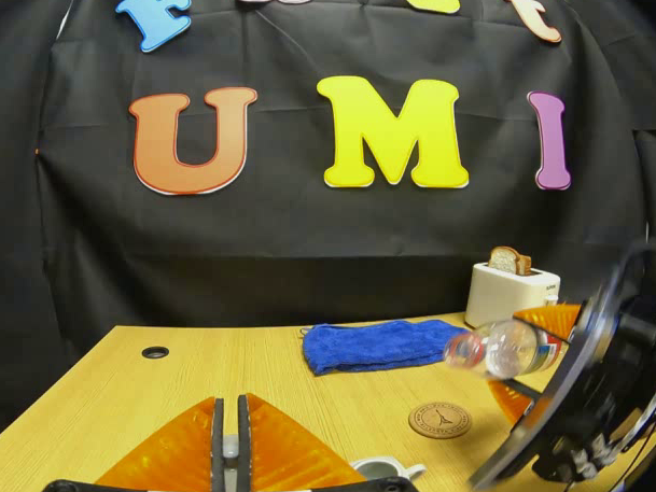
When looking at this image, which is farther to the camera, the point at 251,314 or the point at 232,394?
the point at 251,314

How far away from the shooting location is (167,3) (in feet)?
2.264

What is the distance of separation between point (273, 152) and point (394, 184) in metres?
0.278

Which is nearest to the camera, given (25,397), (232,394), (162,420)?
(162,420)

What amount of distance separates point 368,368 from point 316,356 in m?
0.094

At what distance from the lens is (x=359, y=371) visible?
0.544m

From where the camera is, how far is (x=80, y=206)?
2.178 feet

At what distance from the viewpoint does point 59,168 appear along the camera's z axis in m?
0.636

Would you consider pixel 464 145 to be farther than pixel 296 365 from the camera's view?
Yes

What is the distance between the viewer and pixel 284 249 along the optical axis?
2.354 feet

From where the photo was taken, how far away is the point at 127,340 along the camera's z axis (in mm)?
584

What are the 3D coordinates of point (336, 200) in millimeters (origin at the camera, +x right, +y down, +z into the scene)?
(21, -109, 734)

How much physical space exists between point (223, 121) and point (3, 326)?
764 mm

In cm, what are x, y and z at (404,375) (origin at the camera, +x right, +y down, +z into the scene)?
(13.9, 23.8, 53.4)

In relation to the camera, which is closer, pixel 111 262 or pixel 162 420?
pixel 162 420

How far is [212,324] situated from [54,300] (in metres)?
0.430

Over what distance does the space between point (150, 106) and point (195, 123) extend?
0.456 feet

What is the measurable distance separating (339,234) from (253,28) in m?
0.648

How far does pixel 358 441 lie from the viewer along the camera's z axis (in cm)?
35.4

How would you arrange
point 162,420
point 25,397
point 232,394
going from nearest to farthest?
1. point 162,420
2. point 232,394
3. point 25,397

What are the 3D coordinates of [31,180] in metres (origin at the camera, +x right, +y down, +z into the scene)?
(-0.703, -0.200, 0.596)

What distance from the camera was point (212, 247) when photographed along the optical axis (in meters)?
0.701

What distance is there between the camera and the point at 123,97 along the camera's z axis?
2.241 feet
